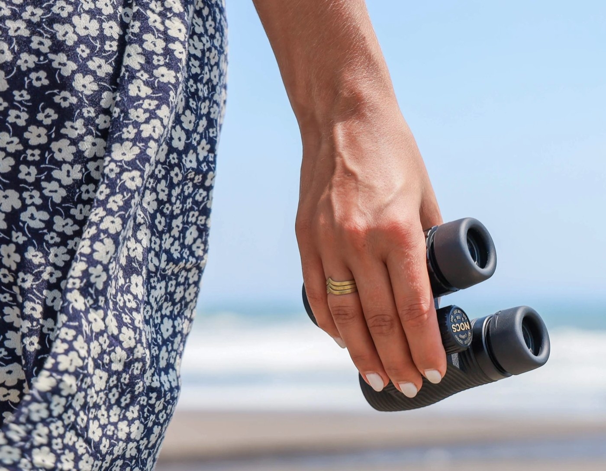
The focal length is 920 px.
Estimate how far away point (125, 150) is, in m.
0.464
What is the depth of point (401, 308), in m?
0.509
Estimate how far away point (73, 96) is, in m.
0.467
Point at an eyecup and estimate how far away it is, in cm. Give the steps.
Position in the image: (460, 254)
Edges: (453, 220), (474, 284)
Size in the image = sqrt((474 - 453)^2 + (284 - 220)^2) = 67 px
Physical size: about 3.8 cm
Distance from the camera = focal length * physical size / size in the image = 920 * 3.8 / 67 = 52.2 cm
